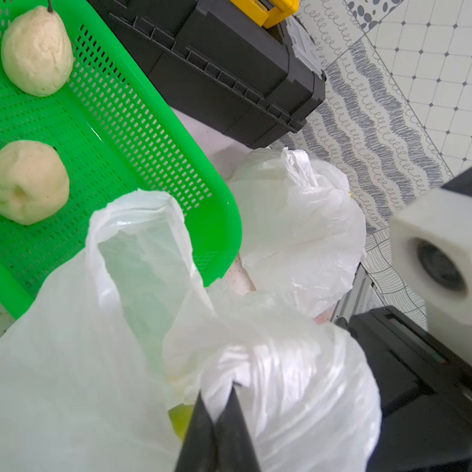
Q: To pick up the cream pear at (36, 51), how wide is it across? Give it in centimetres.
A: 7.3
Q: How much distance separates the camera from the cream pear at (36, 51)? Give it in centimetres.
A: 33.8
